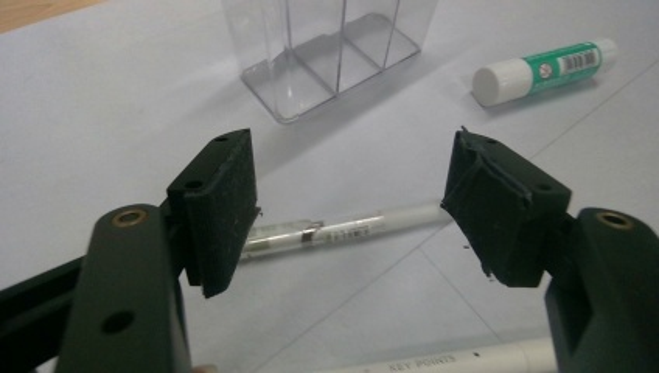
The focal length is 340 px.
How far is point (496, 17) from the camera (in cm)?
27.6
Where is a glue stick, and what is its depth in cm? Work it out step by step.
Position in the image: (509, 80)
Edges: (473, 90), (615, 49)
Apparent size = √((615 - 473)² + (90 - 49)²) = 148 px
Actual size ≈ 9.8 cm
Depth = focal length · actual size / apparent size = 340 · 9.8 / 148 = 22.5 cm
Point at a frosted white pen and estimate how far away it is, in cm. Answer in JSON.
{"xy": [272, 238], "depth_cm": 17.2}
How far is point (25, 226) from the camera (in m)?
0.17
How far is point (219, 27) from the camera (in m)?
0.26
